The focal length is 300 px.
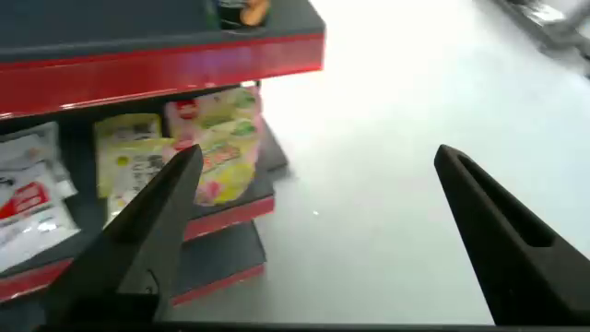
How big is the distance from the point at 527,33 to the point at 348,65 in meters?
1.561

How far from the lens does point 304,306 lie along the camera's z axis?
114.2 centimetres

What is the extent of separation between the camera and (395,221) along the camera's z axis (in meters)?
1.412

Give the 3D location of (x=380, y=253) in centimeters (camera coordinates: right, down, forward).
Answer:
(37.0, 37.3, 132.4)

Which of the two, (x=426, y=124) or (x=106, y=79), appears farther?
(x=426, y=124)

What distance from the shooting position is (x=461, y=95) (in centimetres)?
184.9

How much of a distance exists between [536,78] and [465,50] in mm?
552

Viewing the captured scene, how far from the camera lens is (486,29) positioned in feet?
7.130

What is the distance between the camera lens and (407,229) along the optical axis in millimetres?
1411

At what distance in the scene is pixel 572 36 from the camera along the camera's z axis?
6.756 feet

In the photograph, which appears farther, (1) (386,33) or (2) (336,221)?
(1) (386,33)

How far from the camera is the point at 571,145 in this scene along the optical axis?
177.1 centimetres

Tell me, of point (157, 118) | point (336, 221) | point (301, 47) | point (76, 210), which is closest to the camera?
point (301, 47)

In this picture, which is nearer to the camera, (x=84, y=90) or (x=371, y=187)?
(x=84, y=90)

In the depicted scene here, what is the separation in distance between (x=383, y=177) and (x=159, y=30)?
136.3cm

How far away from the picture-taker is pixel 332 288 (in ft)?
3.937

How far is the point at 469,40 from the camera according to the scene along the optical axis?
209.1 centimetres

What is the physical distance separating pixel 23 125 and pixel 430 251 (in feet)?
4.850

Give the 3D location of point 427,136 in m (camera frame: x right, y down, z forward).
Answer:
(0.736, -0.179, 1.691)

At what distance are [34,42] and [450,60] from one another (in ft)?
7.402

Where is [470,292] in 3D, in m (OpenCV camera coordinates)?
(0.744, 0.531, 1.287)

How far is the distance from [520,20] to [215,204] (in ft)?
8.995

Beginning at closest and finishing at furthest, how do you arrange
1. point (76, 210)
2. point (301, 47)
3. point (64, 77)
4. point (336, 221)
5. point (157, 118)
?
point (64, 77) → point (301, 47) → point (76, 210) → point (157, 118) → point (336, 221)
